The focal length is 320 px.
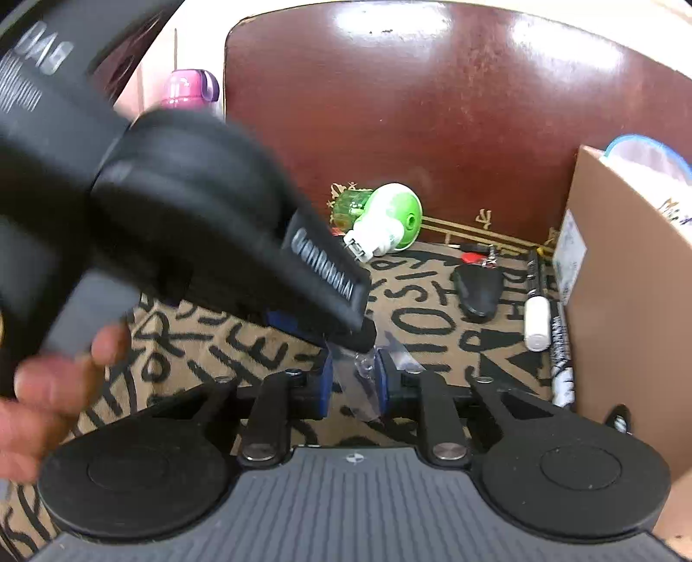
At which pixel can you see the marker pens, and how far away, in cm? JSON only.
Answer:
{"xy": [537, 318], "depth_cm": 18.9}

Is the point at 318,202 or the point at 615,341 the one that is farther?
the point at 318,202

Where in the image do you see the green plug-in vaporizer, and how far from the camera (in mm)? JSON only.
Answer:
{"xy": [381, 223], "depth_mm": 258}

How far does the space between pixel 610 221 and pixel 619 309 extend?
0.191 ft

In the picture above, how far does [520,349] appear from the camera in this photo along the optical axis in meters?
0.184

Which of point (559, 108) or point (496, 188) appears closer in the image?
point (559, 108)

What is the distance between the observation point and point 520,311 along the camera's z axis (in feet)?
0.707

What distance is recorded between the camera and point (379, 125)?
29.1 cm

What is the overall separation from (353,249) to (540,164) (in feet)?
0.617

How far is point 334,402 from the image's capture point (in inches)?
6.04

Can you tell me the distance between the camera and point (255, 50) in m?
0.294

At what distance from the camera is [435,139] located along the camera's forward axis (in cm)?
27.6

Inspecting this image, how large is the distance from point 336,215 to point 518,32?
0.265 m

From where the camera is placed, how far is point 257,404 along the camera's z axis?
0.246ft

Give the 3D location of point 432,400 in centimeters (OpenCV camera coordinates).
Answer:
(2.0, 3.2, 7.9)

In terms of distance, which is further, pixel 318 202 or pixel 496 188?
pixel 318 202

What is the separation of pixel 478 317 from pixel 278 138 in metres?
0.287

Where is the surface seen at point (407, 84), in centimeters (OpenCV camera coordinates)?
(4.9, -18.1, 26.0)

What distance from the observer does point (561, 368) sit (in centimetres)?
15.5
